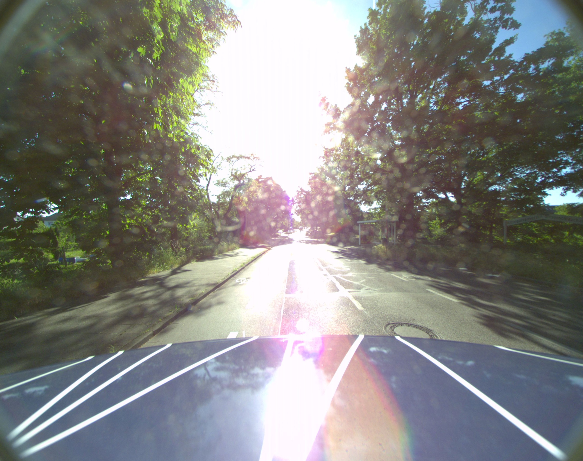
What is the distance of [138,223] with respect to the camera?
1020 centimetres

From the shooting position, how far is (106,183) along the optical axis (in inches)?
288

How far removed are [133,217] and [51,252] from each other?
3.75 metres

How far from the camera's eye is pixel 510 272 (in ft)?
22.5

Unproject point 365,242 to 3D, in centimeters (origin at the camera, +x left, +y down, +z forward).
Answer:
(-655, 88, 1839)

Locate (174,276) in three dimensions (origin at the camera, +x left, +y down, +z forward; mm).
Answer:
(4337, 1619, 7527)

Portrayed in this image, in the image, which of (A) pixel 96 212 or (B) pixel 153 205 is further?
(B) pixel 153 205

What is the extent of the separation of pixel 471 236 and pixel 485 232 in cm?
124

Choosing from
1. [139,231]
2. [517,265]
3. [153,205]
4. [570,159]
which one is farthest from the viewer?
[570,159]

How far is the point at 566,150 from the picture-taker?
35.3 ft

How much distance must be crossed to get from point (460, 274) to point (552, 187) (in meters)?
7.21

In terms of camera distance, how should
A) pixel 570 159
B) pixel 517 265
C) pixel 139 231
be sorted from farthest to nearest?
pixel 570 159, pixel 139 231, pixel 517 265

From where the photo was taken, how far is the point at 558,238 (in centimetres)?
1614

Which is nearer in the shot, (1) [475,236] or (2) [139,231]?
(2) [139,231]

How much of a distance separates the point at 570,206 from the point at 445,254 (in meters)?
12.5

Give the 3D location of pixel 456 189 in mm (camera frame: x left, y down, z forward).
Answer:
(-14856, -3926, 18623)

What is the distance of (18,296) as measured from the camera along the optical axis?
435cm

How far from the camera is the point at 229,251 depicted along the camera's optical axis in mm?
16232

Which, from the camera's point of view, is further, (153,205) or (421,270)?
(153,205)

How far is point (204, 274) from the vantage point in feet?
26.2

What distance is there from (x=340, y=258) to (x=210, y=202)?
11.7 m

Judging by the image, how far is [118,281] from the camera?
6.09 metres

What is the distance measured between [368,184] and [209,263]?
20736mm
